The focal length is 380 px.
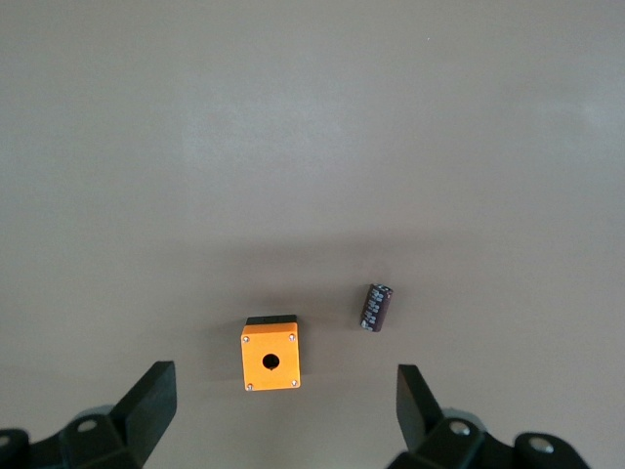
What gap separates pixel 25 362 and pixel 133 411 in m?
0.561

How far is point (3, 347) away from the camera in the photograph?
526 mm

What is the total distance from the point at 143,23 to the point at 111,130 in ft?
0.457

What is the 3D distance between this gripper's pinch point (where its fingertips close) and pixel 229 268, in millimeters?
379

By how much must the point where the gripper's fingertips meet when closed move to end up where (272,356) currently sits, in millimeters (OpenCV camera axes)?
(-45, 100, 337)

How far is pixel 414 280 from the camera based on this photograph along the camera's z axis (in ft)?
1.784

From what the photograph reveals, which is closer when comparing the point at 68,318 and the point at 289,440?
the point at 68,318

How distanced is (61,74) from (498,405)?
0.775 m

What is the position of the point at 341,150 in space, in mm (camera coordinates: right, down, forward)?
(35, -115, 510)

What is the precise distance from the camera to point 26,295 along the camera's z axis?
0.517 m

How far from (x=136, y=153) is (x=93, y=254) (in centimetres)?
15.1

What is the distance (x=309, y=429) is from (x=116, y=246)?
0.388 metres

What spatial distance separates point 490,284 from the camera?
0.551 m

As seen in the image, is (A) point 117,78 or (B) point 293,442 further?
(B) point 293,442

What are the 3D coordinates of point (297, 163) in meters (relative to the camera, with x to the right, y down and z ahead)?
(-0.024, -0.097, 0.509)

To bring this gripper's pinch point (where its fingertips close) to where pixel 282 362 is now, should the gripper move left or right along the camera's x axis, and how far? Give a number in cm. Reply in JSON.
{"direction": "left", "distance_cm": 3.1}

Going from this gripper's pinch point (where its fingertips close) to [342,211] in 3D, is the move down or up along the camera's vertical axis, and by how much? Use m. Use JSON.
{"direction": "up", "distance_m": 0.093}

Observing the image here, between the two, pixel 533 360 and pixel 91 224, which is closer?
pixel 91 224

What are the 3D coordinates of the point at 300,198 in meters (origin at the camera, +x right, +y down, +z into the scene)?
(-0.020, -0.051, 0.517)

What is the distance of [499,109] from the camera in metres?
0.512

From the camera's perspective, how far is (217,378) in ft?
1.808

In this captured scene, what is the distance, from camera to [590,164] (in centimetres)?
53.1

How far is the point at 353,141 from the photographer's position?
0.508 m

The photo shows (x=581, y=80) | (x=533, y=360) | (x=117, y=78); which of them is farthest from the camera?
(x=533, y=360)

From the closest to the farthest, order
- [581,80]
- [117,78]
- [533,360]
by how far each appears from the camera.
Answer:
[117,78]
[581,80]
[533,360]

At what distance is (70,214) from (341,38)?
42.8 cm

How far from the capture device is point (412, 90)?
0.502m
